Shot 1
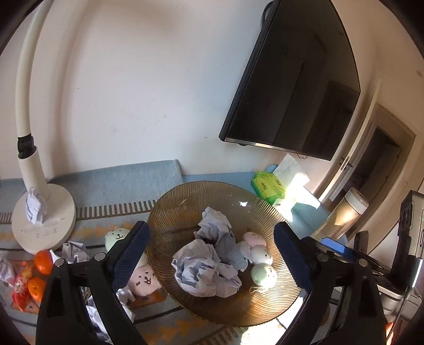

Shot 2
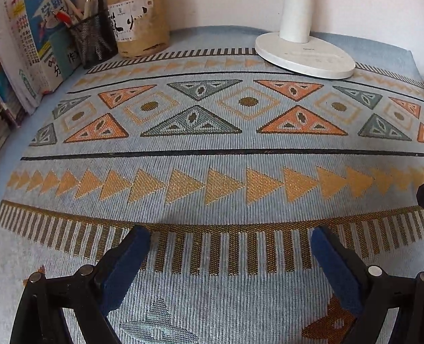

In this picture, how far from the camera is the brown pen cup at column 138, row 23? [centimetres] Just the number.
24

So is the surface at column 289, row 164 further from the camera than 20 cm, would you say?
no

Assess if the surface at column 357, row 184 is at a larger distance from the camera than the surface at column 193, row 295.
yes

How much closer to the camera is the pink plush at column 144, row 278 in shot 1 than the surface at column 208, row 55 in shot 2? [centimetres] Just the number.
10

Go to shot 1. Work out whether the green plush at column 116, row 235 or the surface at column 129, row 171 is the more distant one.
surface at column 129, row 171

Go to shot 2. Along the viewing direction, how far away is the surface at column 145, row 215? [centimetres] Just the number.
13

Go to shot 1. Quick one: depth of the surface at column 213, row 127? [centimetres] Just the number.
39

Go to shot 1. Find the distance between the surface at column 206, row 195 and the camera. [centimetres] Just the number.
32

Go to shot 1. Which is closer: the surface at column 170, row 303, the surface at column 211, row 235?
surface at column 170, row 303

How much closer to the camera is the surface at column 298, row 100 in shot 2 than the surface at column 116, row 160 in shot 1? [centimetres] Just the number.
12

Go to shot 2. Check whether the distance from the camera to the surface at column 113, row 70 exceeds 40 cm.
no

